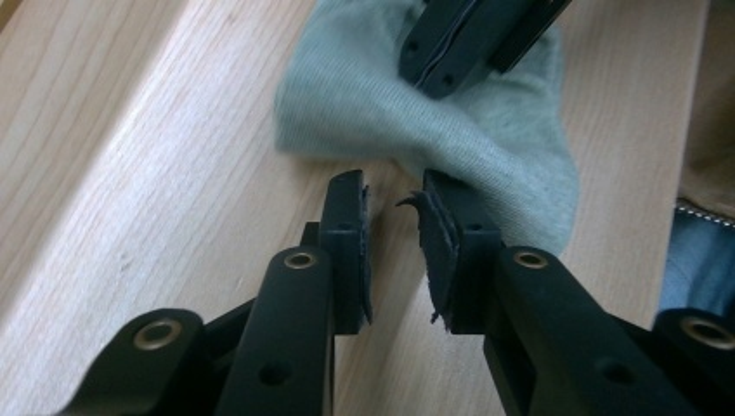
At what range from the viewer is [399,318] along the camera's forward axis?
10.7cm

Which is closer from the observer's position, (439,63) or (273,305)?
(273,305)

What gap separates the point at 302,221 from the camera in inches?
4.34

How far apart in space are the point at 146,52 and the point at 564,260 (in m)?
0.14

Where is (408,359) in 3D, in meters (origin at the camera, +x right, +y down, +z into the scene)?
(0.011, 0.042, 0.105)

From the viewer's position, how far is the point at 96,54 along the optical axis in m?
0.11

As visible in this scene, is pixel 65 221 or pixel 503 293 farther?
pixel 65 221

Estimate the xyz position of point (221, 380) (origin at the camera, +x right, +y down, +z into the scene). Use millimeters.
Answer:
(-24, 28, 61)

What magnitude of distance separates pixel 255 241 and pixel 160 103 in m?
0.05

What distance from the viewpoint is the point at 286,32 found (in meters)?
0.12

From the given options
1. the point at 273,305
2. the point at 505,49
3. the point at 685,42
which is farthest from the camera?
the point at 685,42

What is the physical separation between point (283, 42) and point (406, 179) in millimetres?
60

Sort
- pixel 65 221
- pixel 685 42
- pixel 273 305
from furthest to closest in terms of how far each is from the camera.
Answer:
pixel 685 42 → pixel 65 221 → pixel 273 305

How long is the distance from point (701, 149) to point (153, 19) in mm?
216

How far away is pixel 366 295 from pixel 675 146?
125 millimetres

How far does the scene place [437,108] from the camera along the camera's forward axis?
7.8 centimetres

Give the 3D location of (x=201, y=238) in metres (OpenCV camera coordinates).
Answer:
(-0.047, 0.009, 0.106)

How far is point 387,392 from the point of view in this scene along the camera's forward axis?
0.10 metres

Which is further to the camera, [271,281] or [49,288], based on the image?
[49,288]

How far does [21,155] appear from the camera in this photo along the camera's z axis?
10.6cm

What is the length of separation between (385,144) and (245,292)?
2.32 inches

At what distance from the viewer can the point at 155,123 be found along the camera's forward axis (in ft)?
0.37

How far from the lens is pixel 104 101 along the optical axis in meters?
0.11
